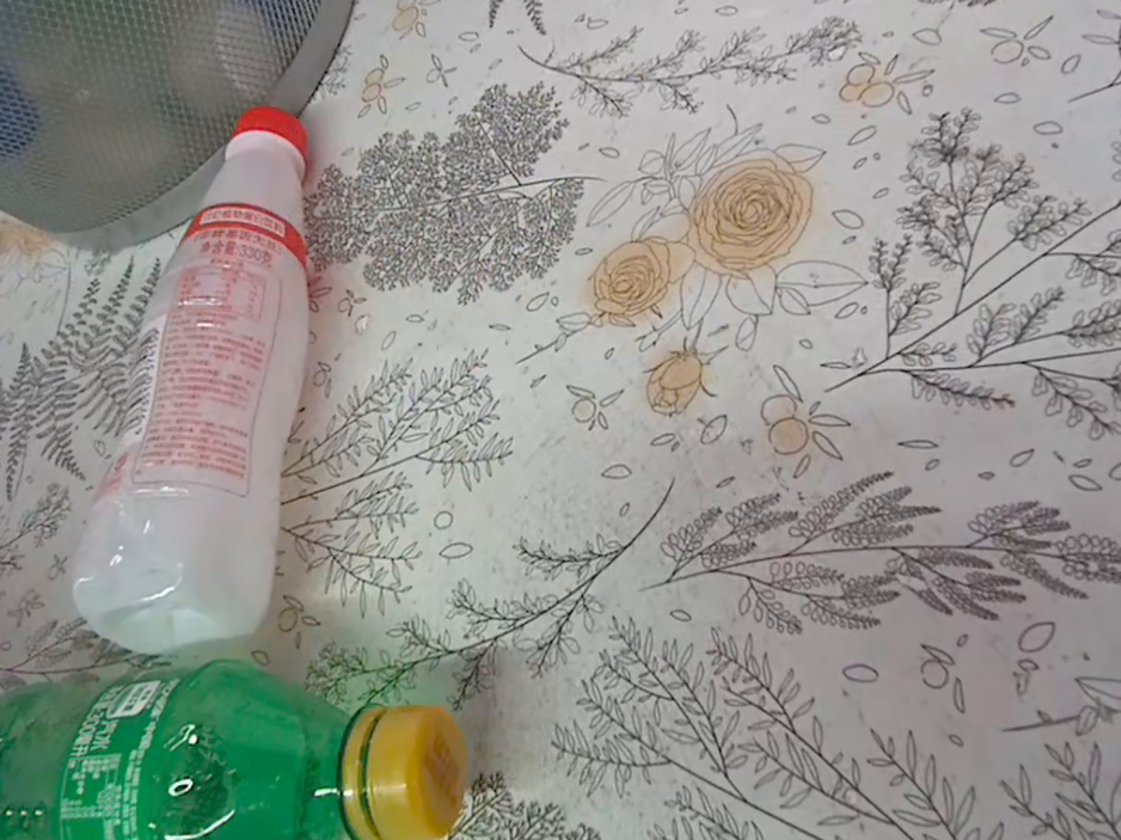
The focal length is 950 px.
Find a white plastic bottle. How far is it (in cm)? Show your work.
Location: (184, 523)
Opposite edges: (135, 370), (297, 395)
Span in pixels = sqrt((297 - 135)^2 + (395 - 370)^2) = 164 px
Physical span: about 5.0 cm
Distance = focal length * physical span / span in pixels = 950 * 5.0 / 164 = 29.0 cm
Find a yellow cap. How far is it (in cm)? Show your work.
Location: (409, 750)
Opposite edges: (342, 779), (469, 773)
Span in pixels = sqrt((469 - 342)^2 + (779 - 773)^2) = 127 px
Physical span: about 3.1 cm
Distance = focal length * physical span / span in pixels = 950 * 3.1 / 127 = 23.2 cm
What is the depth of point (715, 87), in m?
0.321
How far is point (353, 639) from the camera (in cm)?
29.6
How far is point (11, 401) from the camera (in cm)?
42.9
